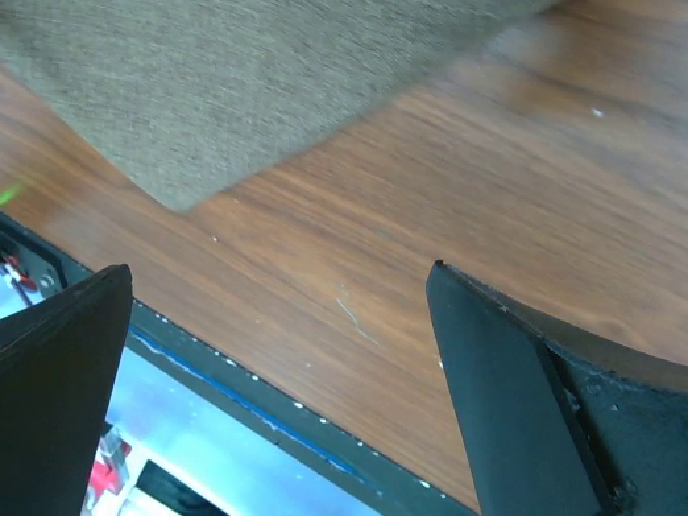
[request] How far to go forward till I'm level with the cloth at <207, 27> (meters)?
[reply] approx. 0.109 m
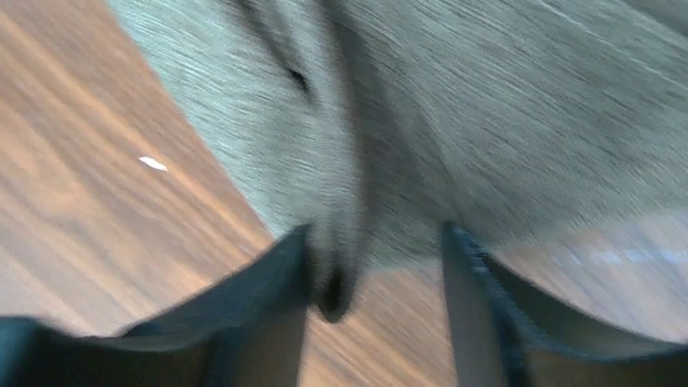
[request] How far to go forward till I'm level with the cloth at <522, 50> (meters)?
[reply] approx. 0.012 m
